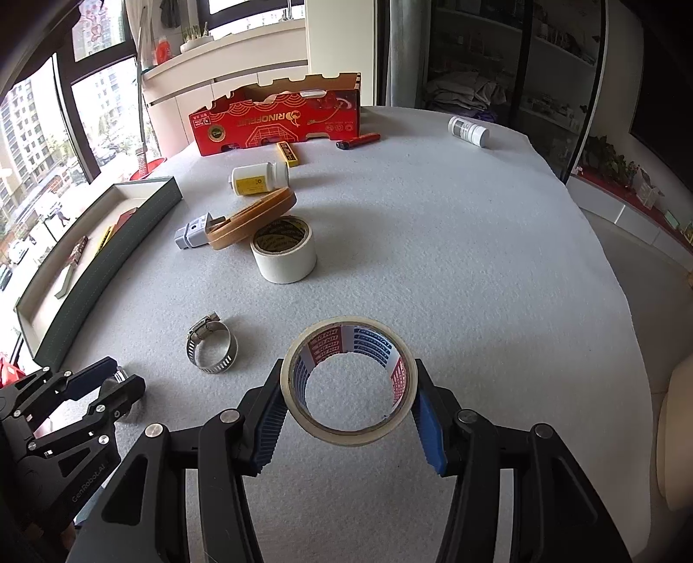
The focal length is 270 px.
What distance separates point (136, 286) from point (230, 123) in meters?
0.305

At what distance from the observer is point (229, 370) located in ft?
0.528

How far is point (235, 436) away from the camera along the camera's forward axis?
67 mm

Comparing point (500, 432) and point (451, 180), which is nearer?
point (500, 432)

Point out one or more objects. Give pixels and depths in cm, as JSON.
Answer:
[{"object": "red lighter", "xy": [360, 141], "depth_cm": 35.6}, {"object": "cream masking tape roll", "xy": [349, 381], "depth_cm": 15.7}]

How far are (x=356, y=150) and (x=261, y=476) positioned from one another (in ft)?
1.288

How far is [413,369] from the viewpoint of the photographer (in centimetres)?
9.6

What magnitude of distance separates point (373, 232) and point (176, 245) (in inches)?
8.13

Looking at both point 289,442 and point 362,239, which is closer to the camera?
point 289,442

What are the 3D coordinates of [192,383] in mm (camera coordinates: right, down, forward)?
(-108, 60, 153)

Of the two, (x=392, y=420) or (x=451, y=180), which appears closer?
(x=392, y=420)

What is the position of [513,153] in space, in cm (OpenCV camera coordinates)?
(30.5, -26.7, 37.8)

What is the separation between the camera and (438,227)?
239 mm

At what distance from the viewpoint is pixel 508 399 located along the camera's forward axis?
14.2cm

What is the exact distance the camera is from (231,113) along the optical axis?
324 millimetres

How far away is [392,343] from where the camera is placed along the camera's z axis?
104 mm

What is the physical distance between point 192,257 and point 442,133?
0.456 meters

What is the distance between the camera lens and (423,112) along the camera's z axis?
19.05 inches
